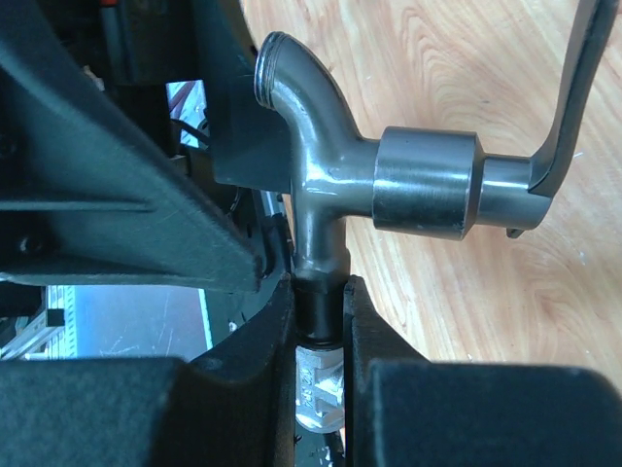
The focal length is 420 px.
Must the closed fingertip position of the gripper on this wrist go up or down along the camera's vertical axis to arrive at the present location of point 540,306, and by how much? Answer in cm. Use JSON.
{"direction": "down", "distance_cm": 2.2}

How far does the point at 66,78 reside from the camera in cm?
10.8

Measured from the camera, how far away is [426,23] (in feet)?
0.975

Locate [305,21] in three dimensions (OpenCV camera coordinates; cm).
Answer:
(-0.4, -19.8, 39.1)

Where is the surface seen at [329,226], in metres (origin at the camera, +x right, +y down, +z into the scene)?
(0.006, -0.002, 0.117)

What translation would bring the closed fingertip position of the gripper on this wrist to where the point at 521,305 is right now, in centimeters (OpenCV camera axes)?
(11.5, 2.3, 8.1)

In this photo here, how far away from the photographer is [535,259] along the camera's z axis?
228 mm

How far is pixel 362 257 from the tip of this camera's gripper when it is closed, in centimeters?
16.7

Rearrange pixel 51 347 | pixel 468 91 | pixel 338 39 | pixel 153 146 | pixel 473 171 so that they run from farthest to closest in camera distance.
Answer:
1. pixel 51 347
2. pixel 338 39
3. pixel 468 91
4. pixel 153 146
5. pixel 473 171

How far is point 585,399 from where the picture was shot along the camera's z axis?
0.100 feet

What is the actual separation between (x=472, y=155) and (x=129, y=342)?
0.545 metres

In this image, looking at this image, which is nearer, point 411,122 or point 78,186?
point 78,186

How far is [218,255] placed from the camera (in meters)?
0.118

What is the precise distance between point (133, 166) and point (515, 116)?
222 mm

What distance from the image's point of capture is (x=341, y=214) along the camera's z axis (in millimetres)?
113

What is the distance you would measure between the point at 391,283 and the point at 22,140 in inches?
8.95

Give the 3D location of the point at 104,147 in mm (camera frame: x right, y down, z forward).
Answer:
(-54, -23, 114)

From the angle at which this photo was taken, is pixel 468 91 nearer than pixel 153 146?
No

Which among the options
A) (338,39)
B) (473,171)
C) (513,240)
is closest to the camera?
(473,171)

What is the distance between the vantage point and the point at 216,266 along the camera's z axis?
0.120 metres

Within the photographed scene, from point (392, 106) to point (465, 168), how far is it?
22.9 centimetres

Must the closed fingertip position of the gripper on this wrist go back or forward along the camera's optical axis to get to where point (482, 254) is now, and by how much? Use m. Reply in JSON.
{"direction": "forward", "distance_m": 0.100}

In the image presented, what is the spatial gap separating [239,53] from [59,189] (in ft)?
0.225

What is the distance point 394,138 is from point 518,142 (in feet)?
0.573

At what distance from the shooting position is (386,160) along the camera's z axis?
103mm

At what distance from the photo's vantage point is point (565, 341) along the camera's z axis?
8.38 inches

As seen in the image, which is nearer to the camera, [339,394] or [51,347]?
[339,394]
